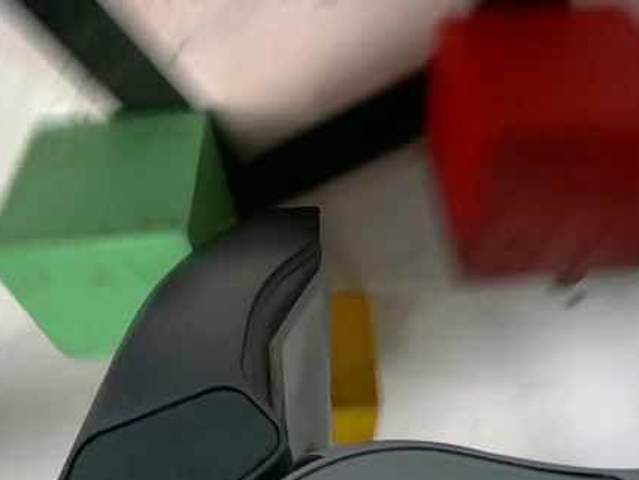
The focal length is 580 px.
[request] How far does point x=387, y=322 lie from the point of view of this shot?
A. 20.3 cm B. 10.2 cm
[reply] A. 20.3 cm
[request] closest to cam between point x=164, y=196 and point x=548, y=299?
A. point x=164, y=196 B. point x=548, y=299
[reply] A. point x=164, y=196
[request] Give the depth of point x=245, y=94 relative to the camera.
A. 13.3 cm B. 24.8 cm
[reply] A. 13.3 cm
